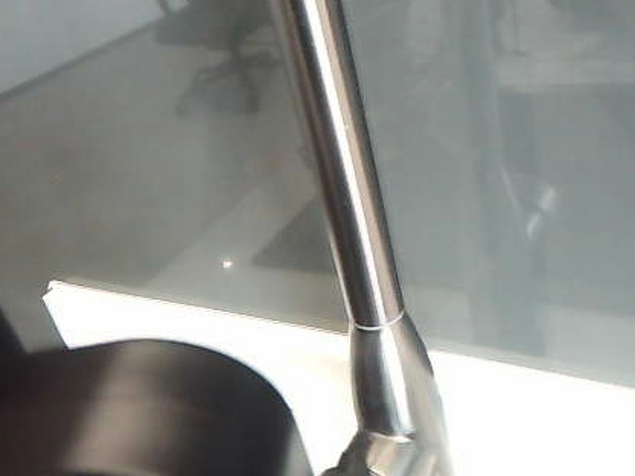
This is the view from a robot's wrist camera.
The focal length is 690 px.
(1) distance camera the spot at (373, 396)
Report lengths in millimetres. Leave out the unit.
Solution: 305
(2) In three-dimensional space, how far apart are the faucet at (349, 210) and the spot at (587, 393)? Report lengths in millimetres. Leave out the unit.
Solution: 174
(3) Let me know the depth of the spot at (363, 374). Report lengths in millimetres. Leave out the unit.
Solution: 304
